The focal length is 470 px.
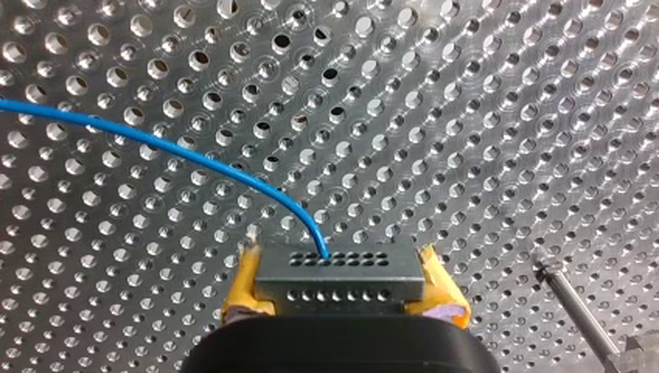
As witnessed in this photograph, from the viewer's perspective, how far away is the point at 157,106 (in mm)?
233

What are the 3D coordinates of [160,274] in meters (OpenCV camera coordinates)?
(-0.105, 0.046, 0.288)

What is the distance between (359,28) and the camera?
22.2cm

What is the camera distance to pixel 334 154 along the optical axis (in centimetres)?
25.4

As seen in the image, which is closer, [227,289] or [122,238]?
[122,238]

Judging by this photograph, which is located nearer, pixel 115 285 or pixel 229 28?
pixel 229 28

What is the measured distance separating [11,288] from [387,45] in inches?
10.35

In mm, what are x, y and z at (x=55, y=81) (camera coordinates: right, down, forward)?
(-131, -56, 223)

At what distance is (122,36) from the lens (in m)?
0.21

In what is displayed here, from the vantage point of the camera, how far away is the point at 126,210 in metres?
0.26

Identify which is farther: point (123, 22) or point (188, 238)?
point (188, 238)

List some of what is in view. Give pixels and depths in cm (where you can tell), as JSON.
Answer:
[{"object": "grey connector", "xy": [339, 266], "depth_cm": 11.7}, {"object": "thin blue cable", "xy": [195, 159]}]

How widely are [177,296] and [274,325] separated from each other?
0.24 m

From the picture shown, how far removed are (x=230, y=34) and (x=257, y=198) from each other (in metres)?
0.09

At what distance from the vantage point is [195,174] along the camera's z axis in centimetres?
25.5

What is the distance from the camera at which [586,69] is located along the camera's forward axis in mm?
240

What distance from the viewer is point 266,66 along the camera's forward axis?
227mm
